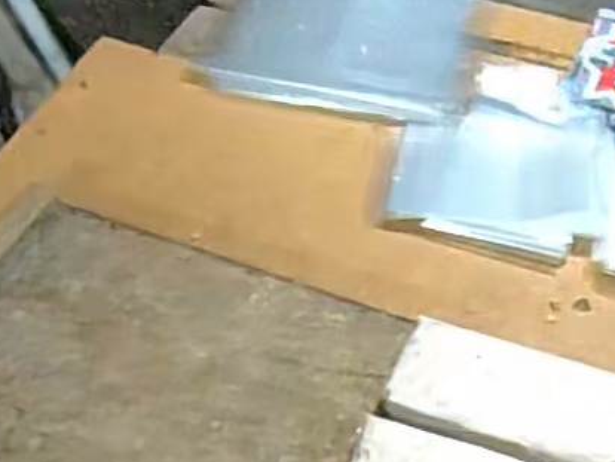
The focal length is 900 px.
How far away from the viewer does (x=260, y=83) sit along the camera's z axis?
2.860 feet

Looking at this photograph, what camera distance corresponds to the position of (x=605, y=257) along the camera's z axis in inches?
26.72

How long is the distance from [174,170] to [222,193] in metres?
0.05

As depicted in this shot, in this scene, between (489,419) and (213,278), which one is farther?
(213,278)

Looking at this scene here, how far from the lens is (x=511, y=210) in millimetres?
731

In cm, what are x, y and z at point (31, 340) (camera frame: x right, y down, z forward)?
(-19.6, 7.8, 67.3)

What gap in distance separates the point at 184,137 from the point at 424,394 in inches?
14.64

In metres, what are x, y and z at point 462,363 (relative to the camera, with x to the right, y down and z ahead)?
(0.103, 0.087, 0.590)

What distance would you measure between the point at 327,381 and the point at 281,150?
250 millimetres

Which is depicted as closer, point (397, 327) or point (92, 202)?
point (397, 327)

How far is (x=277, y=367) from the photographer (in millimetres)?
653

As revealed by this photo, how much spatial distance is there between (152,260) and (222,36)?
0.30 m

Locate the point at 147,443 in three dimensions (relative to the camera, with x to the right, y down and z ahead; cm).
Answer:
(-10.6, 14.3, 62.8)

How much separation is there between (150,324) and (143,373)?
3.9 centimetres

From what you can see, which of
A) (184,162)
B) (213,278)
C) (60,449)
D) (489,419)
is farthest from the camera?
(184,162)

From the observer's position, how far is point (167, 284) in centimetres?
70.6

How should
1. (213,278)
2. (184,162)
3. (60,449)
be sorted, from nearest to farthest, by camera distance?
(60,449)
(213,278)
(184,162)

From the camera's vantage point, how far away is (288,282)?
70.2cm

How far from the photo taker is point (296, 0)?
913 mm

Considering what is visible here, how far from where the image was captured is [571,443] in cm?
55.2

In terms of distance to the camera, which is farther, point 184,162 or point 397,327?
point 184,162

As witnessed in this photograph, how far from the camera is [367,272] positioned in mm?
708

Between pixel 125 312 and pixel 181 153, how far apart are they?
0.613 feet
